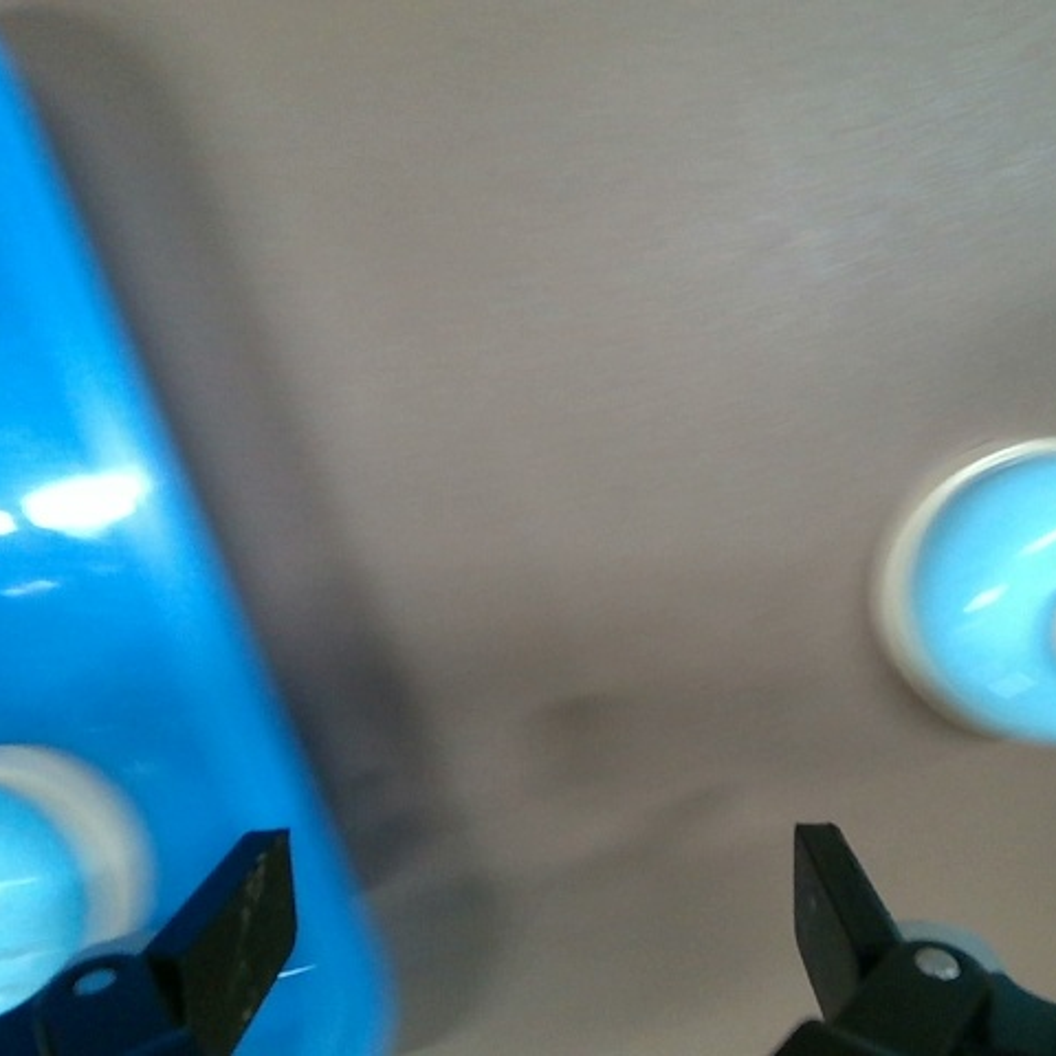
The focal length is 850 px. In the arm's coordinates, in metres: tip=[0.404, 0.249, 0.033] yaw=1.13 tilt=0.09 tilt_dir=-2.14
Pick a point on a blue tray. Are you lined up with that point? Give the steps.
Blue tray: pixel (69, 617)
Going straight down, the gripper lands at: (568, 762)
Offset right in the picture ≈ -0.122 m
Offset up in the picture ≈ 0.035 m
Picture right, in the arm's axes = (cos(yaw), sin(yaw)) = (cos(1.13), sin(1.13)) = (0.427, 0.904)
Picture up, in the arm's axes = (-sin(yaw), cos(yaw)) = (-0.904, 0.427)
Move = offset right × picture right + offset up × picture up = -0.122 × (0.427, 0.904) + 0.035 × (-0.904, 0.427) = (-0.084, -0.095) m
New position = tip + move = (0.404, 0.249) + (-0.084, -0.095) = (0.320, 0.154) m
Length of the move = √((-0.084)² + (-0.095)²) = 0.127 m
Lined up (within 0.02 m)? 0.127 ≥ 0.02, so no
